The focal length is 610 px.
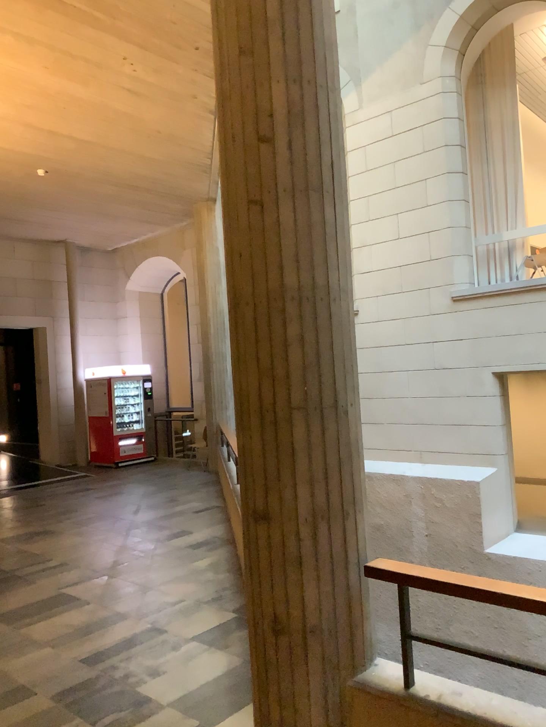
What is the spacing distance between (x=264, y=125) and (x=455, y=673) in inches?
89.0

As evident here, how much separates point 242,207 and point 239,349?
0.57 m

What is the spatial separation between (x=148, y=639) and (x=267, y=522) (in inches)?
79.6

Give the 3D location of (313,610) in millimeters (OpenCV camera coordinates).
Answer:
(158, 985, 2334)

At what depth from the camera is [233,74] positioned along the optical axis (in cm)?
244

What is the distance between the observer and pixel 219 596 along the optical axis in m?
4.53

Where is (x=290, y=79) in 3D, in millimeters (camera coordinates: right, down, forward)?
(72, -1094, 2396)

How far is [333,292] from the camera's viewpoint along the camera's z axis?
2.41 metres

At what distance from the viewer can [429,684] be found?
224cm

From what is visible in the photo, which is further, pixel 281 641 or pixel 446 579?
pixel 281 641

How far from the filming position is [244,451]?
2.49 m

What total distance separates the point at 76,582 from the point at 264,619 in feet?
10.3

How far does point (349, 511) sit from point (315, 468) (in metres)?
0.24

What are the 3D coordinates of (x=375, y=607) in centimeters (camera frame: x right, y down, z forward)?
(43, 105, 253)

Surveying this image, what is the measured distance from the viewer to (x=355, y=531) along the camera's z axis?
2477mm

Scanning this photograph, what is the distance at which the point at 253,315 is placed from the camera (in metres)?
2.42

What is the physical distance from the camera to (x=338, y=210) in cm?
246

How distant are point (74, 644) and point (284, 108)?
3437 millimetres

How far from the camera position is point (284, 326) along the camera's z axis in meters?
2.37
